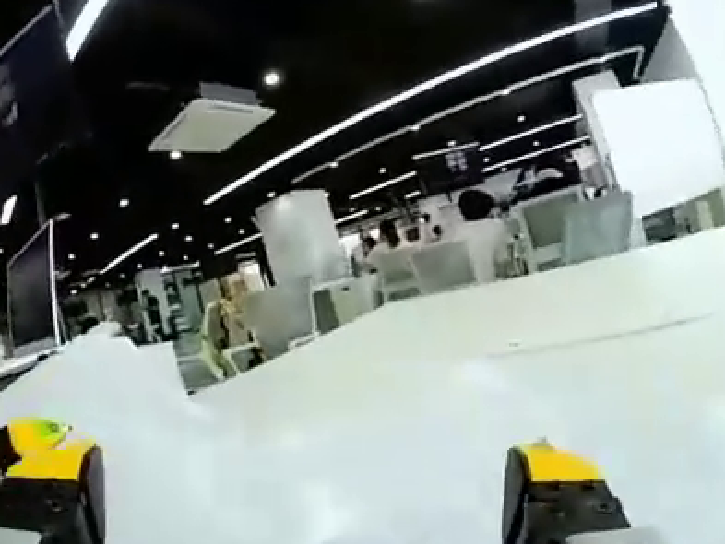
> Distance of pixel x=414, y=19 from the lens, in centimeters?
295.4 cm from the camera.
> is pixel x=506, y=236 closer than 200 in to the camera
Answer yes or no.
yes
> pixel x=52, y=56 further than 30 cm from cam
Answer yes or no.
yes
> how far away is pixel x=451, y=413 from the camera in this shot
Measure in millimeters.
Roughly 331 mm.
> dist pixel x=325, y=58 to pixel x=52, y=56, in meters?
Looks like 3.201 m.
